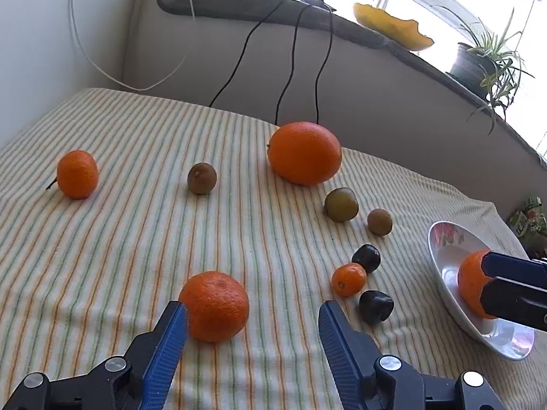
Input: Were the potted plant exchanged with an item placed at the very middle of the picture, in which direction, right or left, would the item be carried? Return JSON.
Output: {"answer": "right"}
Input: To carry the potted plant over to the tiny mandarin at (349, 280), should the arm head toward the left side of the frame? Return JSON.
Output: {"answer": "yes"}
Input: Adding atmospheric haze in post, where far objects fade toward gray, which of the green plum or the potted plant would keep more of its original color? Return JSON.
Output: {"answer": "the green plum"}
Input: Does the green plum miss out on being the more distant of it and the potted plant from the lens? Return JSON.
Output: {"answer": "yes"}
